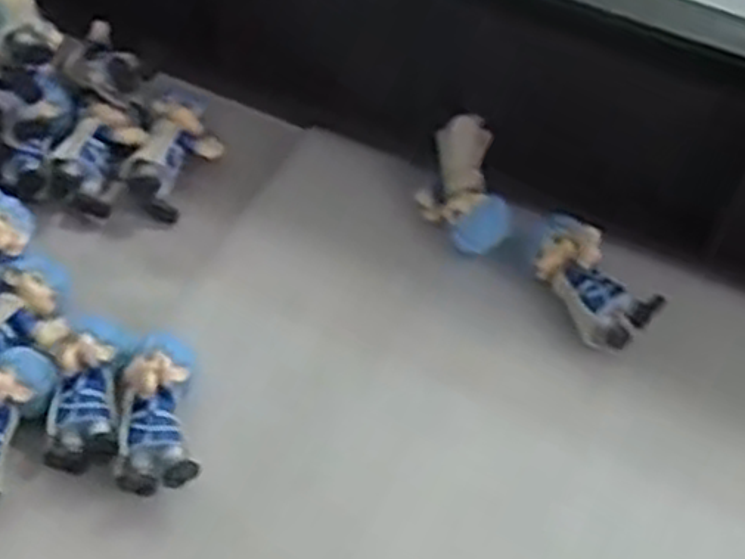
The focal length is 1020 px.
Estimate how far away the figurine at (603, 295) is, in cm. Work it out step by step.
Opposite edges: (545, 223), (646, 327)
Real size ≈ 5.9 cm
Size in the image = √((646 - 545)² + (327 - 223)²) = 145 px
Depth = focal length × real size / size in the image = 1020 × 5.9 / 145 = 41.5 cm
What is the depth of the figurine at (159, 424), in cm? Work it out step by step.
Opposite edges: (151, 334), (150, 495)
Real size ≈ 5.9 cm
Size in the image = √((151 - 150)² + (495 - 334)²) = 161 px
Depth = focal length × real size / size in the image = 1020 × 5.9 / 161 = 37.4 cm
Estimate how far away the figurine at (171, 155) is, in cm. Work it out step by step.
Opposite edges: (203, 103), (136, 201)
Real size ≈ 5.3 cm
Size in the image = √((203 - 136)² + (201 - 103)²) = 119 px
Depth = focal length × real size / size in the image = 1020 × 5.3 / 119 = 45.4 cm
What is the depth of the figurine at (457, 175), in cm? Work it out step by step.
Opposite edges: (451, 117), (486, 253)
Real size ≈ 6.1 cm
Size in the image = √((486 - 451)² + (253 - 117)²) = 140 px
Depth = focal length × real size / size in the image = 1020 × 6.1 / 140 = 44.4 cm
